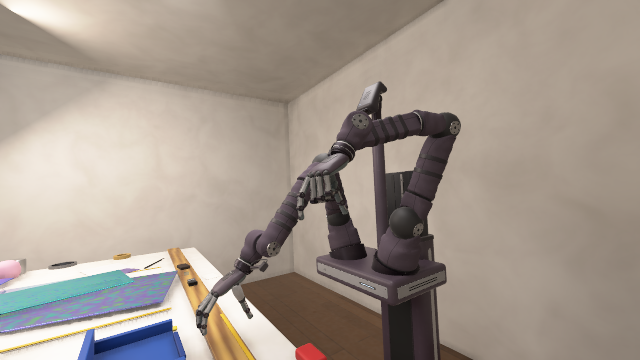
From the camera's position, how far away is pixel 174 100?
3.125 meters

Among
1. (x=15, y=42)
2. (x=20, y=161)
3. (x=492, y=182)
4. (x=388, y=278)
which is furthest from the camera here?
(x=20, y=161)

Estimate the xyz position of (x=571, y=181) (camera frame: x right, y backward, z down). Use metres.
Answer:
(1.323, -1.352, 0.008)

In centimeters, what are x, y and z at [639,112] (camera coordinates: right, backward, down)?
(144.7, -116.4, -30.6)

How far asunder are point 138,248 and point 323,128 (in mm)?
2510

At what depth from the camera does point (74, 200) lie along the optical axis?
257.2 cm

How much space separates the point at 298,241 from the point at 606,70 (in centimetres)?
337.0

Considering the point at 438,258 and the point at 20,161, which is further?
the point at 20,161

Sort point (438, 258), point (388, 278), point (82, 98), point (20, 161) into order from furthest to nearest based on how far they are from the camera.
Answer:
point (82, 98) > point (20, 161) > point (438, 258) > point (388, 278)

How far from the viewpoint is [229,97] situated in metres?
3.502

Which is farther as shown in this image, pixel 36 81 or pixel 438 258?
pixel 36 81

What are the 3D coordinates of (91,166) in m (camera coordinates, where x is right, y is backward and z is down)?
(-2.365, -2.660, -0.140)

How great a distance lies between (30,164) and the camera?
241.7 cm

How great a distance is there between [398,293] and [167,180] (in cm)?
303.8

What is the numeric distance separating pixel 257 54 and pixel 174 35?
0.715 m

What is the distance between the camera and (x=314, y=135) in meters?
3.386

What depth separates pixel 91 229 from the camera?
2.631m

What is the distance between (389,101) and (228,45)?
1568 mm

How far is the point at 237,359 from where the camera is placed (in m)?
0.698

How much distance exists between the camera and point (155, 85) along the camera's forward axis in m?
3.023

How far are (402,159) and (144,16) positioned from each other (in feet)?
7.616

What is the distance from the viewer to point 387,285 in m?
0.828

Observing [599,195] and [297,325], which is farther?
[297,325]
